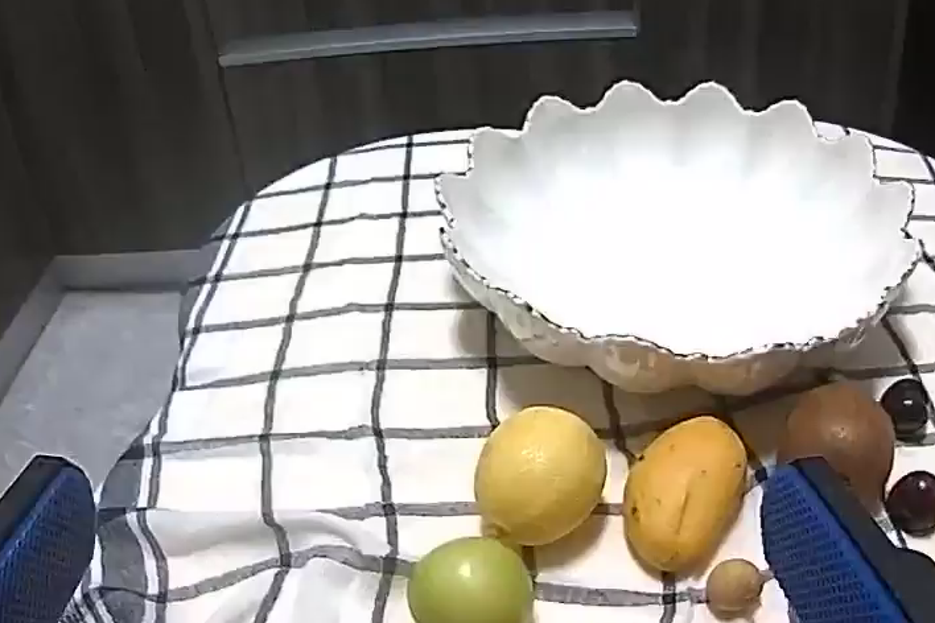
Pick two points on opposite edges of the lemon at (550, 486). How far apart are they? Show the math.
True size ~ 5.4 cm
Edge pixels: (494, 430), (584, 520)
Apparent size = sqrt((584 - 494)**2 + (520 - 430)**2) = 127 px
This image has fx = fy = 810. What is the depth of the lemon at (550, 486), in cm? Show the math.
Distance from the camera = focal length * true size / apparent size = 810 * 5.4 / 127 = 34.4 cm
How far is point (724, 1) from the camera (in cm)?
103.4
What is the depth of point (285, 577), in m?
0.333
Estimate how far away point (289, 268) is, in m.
0.543
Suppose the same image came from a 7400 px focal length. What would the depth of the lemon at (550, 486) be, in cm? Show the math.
Distance from the camera = focal length * true size / apparent size = 7400 * 5.4 / 127 = 314.6 cm
